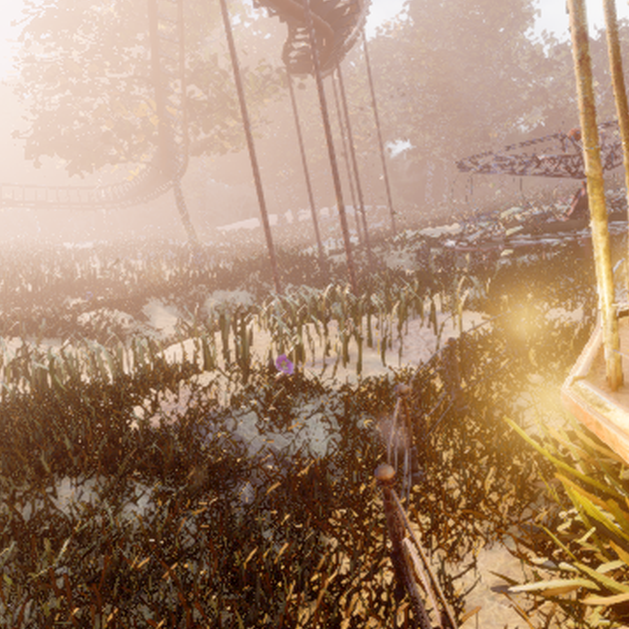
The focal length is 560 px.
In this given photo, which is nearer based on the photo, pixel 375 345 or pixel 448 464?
pixel 448 464

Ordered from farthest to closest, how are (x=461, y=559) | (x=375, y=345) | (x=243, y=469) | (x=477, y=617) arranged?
(x=375, y=345) > (x=243, y=469) > (x=461, y=559) > (x=477, y=617)

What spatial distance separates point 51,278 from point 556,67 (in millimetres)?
71525

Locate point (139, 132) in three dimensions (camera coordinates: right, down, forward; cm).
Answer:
(-1002, -1028, 3129)

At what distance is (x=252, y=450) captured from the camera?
7.41 metres

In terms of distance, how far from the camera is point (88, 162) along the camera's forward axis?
32595 mm

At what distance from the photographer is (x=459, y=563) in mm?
5330

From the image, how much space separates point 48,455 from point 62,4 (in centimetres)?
3681

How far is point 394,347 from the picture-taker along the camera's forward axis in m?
11.7

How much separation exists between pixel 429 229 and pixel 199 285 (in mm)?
23152

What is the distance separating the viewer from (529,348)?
10124 millimetres

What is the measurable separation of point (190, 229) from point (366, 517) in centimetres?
3233

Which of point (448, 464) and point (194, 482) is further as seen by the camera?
point (448, 464)

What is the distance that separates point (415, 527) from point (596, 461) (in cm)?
220

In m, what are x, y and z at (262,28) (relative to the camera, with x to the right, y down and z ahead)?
(-7.46, -39.08, 77.05)

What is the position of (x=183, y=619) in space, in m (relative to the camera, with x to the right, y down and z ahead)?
(-1.10, 2.53, 4.57)

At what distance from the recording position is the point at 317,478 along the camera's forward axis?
6732 mm

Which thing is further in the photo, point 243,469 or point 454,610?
point 243,469

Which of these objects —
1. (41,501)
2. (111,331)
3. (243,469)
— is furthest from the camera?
(111,331)

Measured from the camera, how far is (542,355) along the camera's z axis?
9.27 m

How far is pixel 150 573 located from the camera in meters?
5.02

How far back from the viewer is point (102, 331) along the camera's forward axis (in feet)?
60.2

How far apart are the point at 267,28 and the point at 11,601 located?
274 ft
